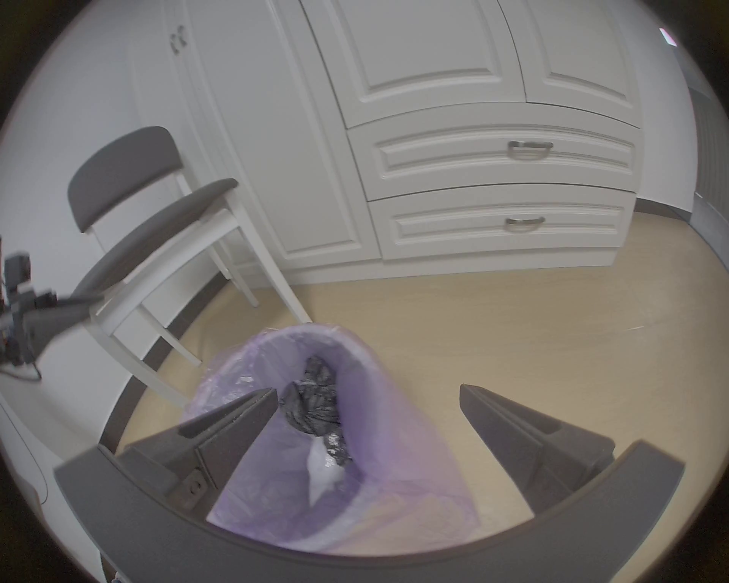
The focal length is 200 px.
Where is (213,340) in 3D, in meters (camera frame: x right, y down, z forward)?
(-0.613, 0.196, 0.669)

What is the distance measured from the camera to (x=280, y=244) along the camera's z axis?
0.647 metres

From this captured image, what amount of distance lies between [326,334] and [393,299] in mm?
386

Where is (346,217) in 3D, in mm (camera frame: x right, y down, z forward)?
(-49, -206, 524)

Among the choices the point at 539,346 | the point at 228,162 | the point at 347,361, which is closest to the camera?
the point at 347,361

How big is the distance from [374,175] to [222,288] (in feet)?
3.543

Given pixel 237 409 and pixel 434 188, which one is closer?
pixel 237 409

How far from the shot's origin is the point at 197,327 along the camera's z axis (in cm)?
78.6

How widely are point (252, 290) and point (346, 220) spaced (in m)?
0.616

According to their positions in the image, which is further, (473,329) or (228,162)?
(228,162)

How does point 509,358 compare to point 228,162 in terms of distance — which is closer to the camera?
point 509,358

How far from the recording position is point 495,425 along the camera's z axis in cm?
5.9

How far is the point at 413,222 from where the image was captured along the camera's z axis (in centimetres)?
48.9

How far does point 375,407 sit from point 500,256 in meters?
0.555

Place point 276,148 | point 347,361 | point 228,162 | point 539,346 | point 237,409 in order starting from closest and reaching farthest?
point 237,409, point 347,361, point 539,346, point 276,148, point 228,162

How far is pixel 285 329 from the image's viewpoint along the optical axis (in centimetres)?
23.4

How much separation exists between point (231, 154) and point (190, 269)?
71.9 centimetres

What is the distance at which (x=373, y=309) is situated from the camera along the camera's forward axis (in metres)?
0.567

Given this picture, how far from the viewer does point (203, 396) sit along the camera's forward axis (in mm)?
179

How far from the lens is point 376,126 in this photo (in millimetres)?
350

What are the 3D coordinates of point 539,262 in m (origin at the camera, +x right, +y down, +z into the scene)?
(0.521, -0.089, 0.464)

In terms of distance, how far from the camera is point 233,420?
0.054m

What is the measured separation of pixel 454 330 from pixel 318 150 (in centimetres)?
54.1
